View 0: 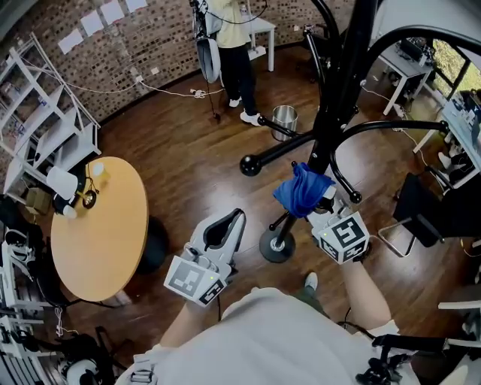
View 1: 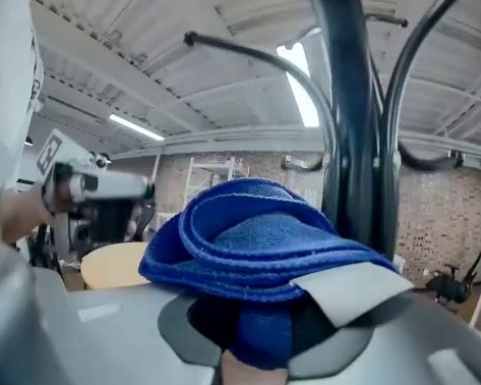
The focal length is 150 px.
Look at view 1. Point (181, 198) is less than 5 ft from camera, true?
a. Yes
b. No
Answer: b.
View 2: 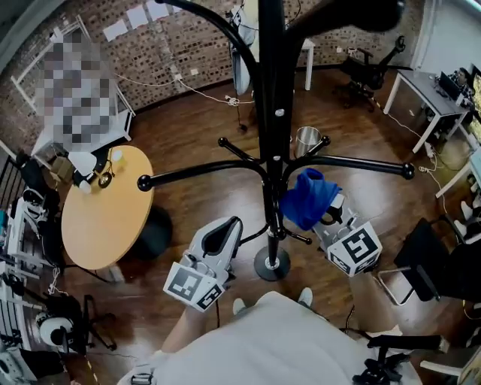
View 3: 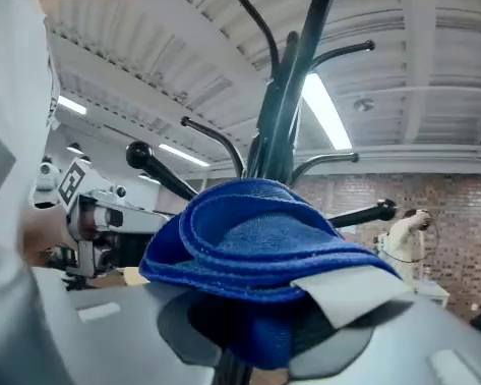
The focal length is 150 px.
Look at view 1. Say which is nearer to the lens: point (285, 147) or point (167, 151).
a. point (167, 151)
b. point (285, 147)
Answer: b.
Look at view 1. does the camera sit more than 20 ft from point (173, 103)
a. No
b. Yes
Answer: a.
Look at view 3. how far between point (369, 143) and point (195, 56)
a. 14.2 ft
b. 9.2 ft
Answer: b.
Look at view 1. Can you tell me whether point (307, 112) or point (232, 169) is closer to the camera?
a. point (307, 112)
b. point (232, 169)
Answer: a.
